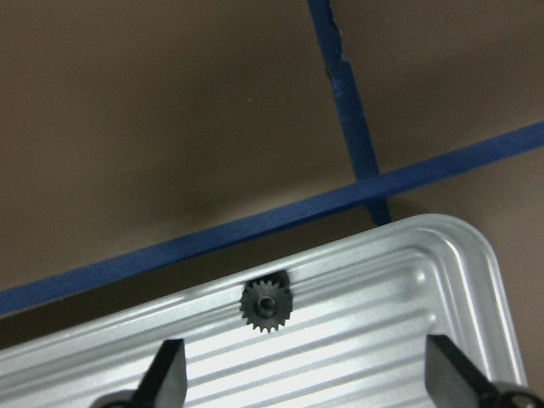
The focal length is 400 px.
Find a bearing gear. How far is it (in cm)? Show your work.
Pixel: (267, 302)
Edges: (240, 306), (291, 306)
Size in the image = 291 - 240 = 51 px
True size: about 2.0 cm
Depth = focal length * true size / size in the image = 400 * 2.0 / 51 = 15.7 cm
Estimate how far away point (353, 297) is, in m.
0.17
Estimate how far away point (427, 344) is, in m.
0.14
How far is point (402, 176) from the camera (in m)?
0.17
